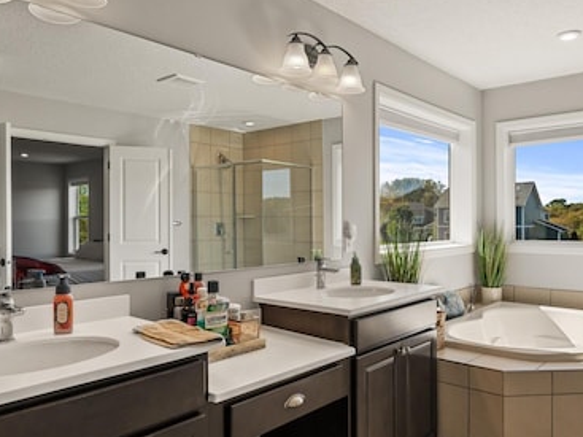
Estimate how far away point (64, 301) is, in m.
1.55
